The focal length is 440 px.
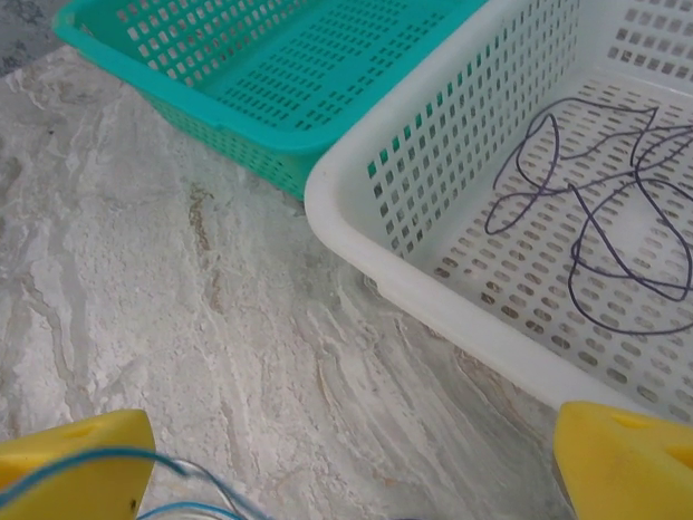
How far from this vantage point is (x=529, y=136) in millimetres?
327

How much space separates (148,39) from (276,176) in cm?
17.6

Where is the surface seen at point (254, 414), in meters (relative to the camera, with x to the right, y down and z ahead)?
(-0.052, 0.088, 0.248)

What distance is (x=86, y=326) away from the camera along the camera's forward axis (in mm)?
292

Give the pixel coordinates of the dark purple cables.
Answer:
(598, 233)

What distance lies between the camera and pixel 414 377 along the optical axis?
0.820 feet

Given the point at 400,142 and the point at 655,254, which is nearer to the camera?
the point at 400,142

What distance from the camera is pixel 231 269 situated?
30.4 centimetres

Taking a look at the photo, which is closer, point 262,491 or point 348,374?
point 262,491

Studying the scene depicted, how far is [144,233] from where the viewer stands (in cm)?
33.0

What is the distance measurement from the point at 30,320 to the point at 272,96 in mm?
263

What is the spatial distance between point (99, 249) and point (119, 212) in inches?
1.39

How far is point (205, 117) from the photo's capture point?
9.09 inches

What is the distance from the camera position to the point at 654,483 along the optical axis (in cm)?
6.5

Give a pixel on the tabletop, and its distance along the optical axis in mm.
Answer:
(159,272), 309 mm

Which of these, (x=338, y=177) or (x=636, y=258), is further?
(x=636, y=258)

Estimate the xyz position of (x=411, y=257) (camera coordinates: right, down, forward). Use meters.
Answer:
(0.040, -0.002, 0.273)

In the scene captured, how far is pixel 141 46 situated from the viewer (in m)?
0.355

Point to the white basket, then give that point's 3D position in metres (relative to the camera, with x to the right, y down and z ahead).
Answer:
[436, 162], at (0.054, -0.058, 0.261)

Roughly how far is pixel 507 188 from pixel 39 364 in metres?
0.337
